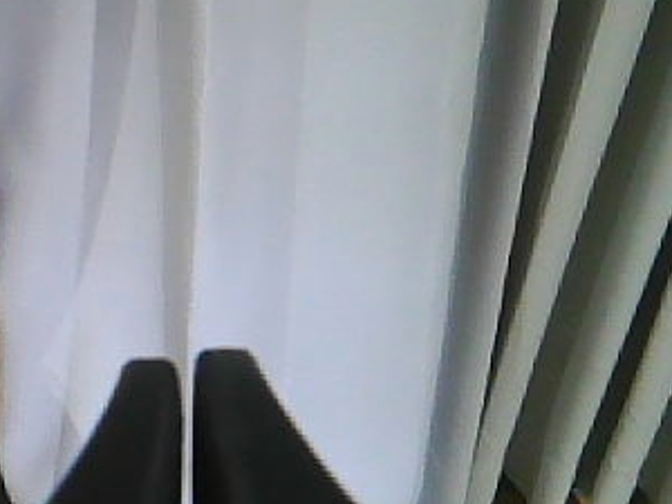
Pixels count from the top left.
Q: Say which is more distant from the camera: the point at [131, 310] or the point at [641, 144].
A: The point at [641, 144]
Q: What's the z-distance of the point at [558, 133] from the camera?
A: About 108.6 cm
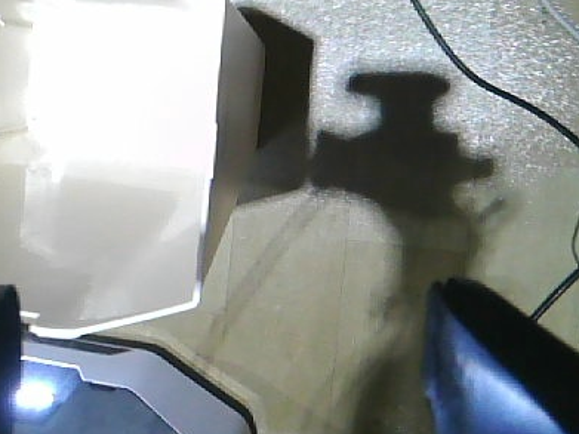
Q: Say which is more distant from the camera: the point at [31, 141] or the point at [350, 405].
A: The point at [350, 405]
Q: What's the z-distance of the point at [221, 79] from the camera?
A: About 34.3 cm
